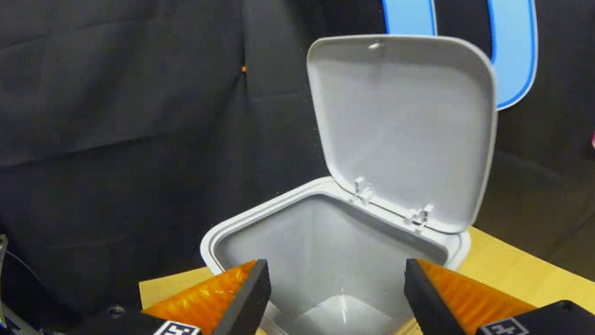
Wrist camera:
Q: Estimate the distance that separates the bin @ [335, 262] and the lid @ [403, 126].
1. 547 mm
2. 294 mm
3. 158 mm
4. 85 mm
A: 2
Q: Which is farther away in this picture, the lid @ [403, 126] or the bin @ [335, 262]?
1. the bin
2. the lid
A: 1
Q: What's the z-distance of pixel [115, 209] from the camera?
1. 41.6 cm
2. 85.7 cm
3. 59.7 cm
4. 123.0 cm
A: 2
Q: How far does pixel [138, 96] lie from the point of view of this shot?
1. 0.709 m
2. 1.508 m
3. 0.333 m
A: 1
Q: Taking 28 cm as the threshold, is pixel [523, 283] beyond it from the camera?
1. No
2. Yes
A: 2
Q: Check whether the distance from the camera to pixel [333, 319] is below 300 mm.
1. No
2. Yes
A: 1
